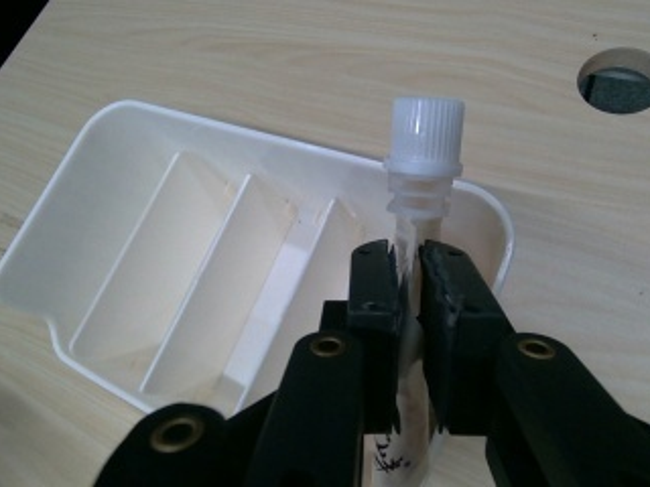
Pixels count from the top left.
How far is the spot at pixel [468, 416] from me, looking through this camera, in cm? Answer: 7.5
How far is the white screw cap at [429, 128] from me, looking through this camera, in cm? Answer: 8.9
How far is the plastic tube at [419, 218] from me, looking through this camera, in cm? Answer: 9.5
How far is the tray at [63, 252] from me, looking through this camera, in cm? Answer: 25.6
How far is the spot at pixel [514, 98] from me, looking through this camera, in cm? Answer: 27.2
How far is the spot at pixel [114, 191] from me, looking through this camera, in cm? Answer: 26.8
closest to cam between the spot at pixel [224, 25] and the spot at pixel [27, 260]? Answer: spot at pixel [27, 260]
